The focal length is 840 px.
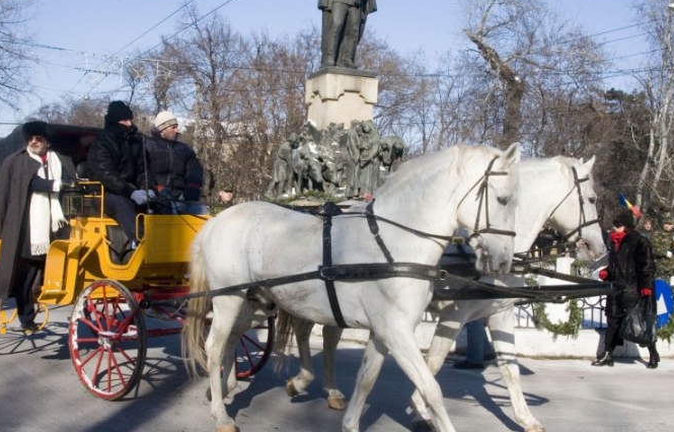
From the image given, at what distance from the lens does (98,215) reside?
789 centimetres

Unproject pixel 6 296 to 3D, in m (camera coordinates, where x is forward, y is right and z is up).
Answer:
(8.04, -3.17, -0.77)

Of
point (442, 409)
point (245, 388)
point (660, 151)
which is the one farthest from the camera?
point (660, 151)

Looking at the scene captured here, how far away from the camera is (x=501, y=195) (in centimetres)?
548

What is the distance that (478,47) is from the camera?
3274 cm

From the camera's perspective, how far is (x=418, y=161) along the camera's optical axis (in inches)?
231

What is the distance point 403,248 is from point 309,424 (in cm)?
197

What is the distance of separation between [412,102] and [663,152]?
11.7 m

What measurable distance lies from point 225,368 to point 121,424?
104 centimetres

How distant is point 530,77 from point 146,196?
86.8ft

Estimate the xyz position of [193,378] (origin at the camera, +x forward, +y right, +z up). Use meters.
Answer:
(8.31, -1.42, -1.61)

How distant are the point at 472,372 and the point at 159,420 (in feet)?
12.8

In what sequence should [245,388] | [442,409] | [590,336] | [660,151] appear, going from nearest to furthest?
[442,409] < [245,388] < [590,336] < [660,151]

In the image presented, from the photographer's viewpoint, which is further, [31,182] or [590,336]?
[590,336]

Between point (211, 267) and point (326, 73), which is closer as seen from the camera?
point (211, 267)

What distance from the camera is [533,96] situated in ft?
102

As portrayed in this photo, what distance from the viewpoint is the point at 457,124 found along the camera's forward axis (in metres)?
33.1

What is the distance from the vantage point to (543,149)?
3057 cm

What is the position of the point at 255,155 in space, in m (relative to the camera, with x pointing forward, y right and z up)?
(33.25, -3.22, 2.40)

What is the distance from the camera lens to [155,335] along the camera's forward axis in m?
7.66

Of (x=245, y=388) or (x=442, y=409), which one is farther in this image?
(x=245, y=388)

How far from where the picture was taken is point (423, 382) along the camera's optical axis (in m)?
5.36

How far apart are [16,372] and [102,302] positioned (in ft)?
4.56
